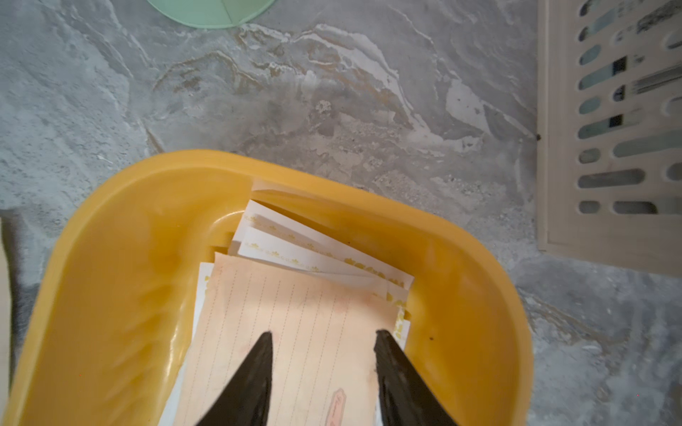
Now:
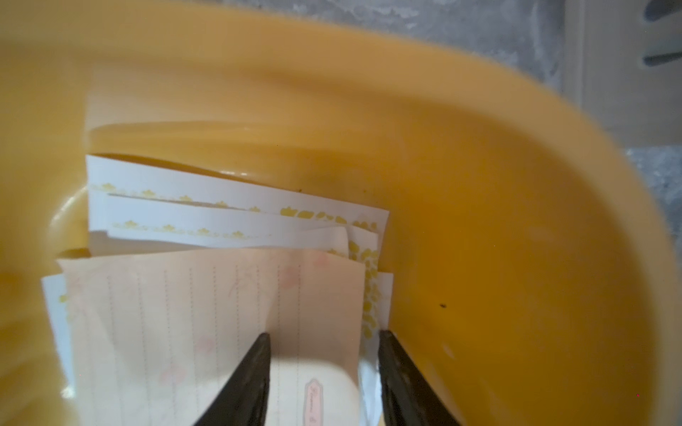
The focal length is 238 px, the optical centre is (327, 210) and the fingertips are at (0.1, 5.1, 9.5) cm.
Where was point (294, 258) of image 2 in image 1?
[347, 292]
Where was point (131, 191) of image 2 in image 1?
[263, 225]
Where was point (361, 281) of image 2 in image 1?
[392, 321]
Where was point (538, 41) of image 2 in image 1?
[519, 180]
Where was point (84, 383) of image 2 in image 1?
[200, 335]
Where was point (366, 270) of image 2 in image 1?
[396, 313]
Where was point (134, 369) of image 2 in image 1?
[229, 336]
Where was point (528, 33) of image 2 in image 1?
[512, 175]
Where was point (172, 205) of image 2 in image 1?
[282, 240]
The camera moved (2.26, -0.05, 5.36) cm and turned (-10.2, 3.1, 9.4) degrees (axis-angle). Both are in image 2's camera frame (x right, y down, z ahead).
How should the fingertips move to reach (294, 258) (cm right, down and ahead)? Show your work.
Match in image 1: (347, 292)
Lens distortion: small
With the camera's turn undone = (347, 292) rotated by (10.2, -3.1, -9.4) degrees = (343, 244)
Disparity in x = 343 − 294 = 49 px
Pixels from centre = 343 − 327 = 16 px
Depth = (focal length × move right − pixels from centre × move ahead) / disparity = (238 × 2.26 − 16 × 5.36) / 49 = (537.88 − 85.76) / 49 = 452.12 / 49 = 9.2 cm
Right of the camera ≈ -1.3 cm
Down from the camera ≈ 1.7 cm
Offset = (right, down, depth) − fingertips = (-1.3, 1.7, 9.2) − (0.1, 5.1, 9.5) = (-1.4, -3.4, -0.3) cm
Between the fingers? no
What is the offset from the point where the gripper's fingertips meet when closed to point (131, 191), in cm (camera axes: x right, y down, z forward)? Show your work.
Match in image 1: (263, 225)
Lens distortion: small
With the camera's turn undone = (263, 225) rotated by (10.2, -3.1, -9.4) degrees = (249, 194)
Disparity in x = 249 − 131 = 118 px
Pixels from centre = 249 − 327 = -78 px
Depth = (focal length × move right − pixels from centre × move ahead) / disparity = (238 × 2.26 − (-78) × 5.36) / 118 = (537.88 − (-418.08)) / 118 = 955.96 / 118 = 8.1 cm
Right of the camera = (x − centre x) × depth / focal length = (131 − 327) × 8.1 / 238 = -6.7 cm
Down from the camera = (y − centre y) × depth / focal length = (191 − 210) × 8.1 / 238 = -0.6 cm
Offset = (right, down, depth) − fingertips = (-6.7, -0.6, 8.1) − (0.1, 5.1, 9.5) = (-6.8, -5.7, -1.4) cm
Between the fingers? no
